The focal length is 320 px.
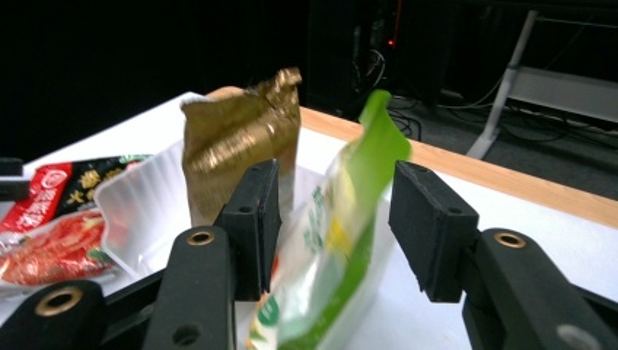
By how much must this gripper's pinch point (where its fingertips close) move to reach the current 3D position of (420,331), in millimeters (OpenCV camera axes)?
(81, 116, 137)

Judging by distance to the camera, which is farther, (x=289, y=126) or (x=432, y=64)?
(x=432, y=64)

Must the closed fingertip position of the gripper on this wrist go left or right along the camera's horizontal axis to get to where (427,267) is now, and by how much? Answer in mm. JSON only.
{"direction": "right", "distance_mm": 21}

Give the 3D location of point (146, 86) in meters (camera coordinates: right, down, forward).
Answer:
(-0.610, -0.338, 1.192)

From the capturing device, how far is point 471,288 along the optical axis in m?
0.07

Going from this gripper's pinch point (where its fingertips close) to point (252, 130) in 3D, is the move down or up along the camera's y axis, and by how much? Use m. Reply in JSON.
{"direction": "up", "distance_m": 0.034}

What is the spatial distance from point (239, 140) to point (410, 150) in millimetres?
104

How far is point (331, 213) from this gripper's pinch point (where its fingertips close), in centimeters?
4.6

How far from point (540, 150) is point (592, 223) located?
144.2cm

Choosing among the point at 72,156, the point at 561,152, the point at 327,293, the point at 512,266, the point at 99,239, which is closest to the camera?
the point at 512,266

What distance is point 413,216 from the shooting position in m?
0.09

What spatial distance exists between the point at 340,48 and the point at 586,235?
1.35 meters

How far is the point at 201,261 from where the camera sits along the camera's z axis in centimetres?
6.4

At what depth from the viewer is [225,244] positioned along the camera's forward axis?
6.9cm

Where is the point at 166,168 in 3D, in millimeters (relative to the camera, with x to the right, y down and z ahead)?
(-141, -8, 317)

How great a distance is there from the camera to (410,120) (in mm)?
1797

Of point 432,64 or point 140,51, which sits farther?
point 432,64

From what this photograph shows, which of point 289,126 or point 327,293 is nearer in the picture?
point 327,293

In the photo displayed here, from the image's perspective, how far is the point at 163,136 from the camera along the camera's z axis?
504 millimetres

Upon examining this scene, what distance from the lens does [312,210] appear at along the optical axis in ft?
0.77

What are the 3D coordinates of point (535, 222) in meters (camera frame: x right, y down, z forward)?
(0.239, 0.049, 0.329)

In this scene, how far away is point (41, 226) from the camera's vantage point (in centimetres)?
33.2

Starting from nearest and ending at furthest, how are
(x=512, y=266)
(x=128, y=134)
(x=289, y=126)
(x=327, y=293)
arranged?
(x=512, y=266)
(x=327, y=293)
(x=289, y=126)
(x=128, y=134)

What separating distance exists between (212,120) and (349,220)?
0.276 feet

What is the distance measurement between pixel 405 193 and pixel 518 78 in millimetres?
1609

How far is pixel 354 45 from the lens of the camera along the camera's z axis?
1551 mm

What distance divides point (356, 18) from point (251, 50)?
511 millimetres
